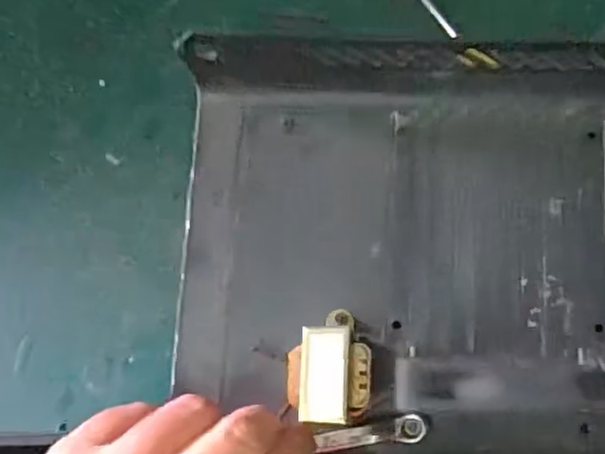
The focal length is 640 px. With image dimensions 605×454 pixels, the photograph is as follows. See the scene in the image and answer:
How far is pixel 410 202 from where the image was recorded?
0.286 meters

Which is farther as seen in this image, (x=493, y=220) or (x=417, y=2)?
(x=417, y=2)

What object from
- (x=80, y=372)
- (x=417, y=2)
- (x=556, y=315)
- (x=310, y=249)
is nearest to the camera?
(x=556, y=315)

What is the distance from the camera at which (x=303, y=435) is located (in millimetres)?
238

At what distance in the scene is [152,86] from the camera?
381 mm

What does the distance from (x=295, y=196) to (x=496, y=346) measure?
110 mm

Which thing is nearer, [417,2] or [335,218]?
[335,218]

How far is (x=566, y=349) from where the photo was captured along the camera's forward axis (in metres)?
0.252

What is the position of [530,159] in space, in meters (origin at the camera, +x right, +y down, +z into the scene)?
(0.104, -0.031, 0.281)

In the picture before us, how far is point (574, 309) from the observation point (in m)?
0.256

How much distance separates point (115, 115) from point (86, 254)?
81 mm

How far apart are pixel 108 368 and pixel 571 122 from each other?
24.3 cm

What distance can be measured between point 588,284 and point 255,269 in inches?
5.68

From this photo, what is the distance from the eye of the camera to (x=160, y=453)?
0.701ft

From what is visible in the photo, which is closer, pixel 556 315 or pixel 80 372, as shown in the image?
pixel 556 315

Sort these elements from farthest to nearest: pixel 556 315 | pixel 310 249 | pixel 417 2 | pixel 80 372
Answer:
pixel 417 2
pixel 80 372
pixel 310 249
pixel 556 315

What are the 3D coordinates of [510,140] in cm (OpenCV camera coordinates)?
(9.6, -4.0, 28.6)

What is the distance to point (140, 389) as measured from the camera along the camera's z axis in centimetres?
30.7

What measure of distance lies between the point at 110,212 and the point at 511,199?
201 millimetres

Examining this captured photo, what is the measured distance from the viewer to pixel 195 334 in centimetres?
28.0

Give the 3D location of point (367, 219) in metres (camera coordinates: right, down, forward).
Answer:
(0.030, -0.003, 0.286)

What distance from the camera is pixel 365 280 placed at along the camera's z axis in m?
0.278

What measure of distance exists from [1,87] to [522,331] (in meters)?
0.311
